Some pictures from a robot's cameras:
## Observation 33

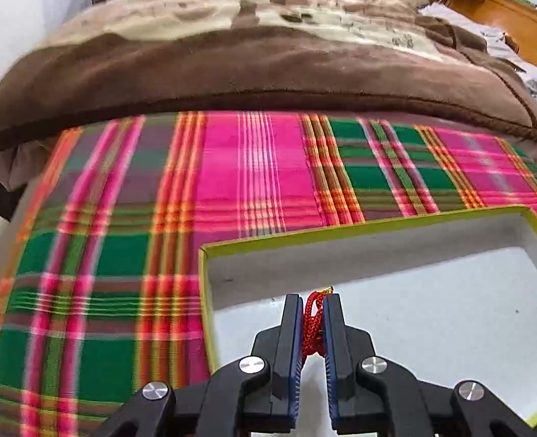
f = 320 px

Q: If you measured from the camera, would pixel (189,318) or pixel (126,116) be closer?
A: pixel (189,318)
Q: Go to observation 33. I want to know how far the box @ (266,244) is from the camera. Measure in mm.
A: 175mm
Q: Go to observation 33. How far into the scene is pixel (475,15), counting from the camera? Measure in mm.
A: 1374mm
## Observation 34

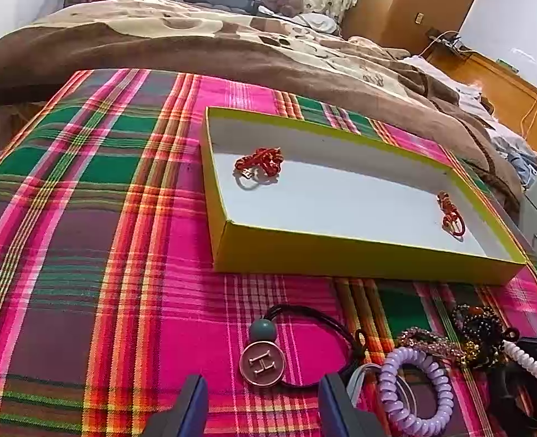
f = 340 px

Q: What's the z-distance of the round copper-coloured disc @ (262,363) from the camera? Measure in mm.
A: 136mm
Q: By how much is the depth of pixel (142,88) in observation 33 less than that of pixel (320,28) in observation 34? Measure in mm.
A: 1861mm
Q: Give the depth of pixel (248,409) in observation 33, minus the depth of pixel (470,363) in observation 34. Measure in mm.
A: -112mm
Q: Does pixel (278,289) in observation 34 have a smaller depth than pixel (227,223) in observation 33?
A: yes
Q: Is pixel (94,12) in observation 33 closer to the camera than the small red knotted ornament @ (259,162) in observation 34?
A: no
